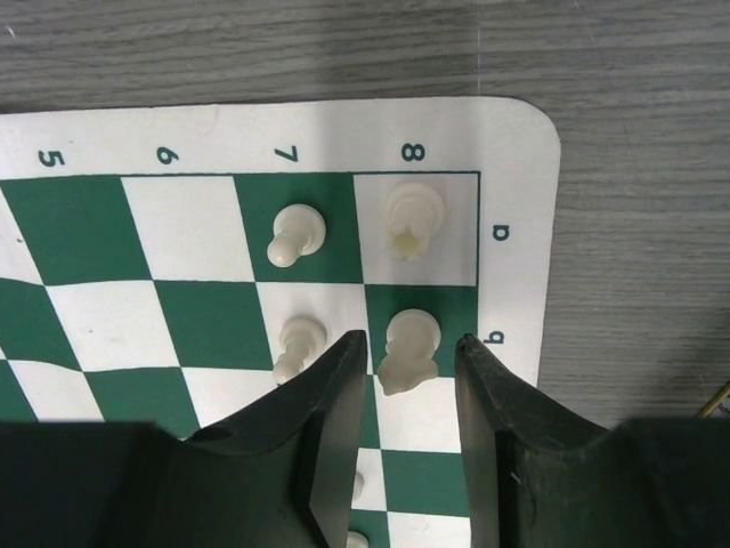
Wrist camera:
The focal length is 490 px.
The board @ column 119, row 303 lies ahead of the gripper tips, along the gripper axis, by 2.4 centimetres.
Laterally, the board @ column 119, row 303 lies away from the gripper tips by 10.3 centimetres to the left.
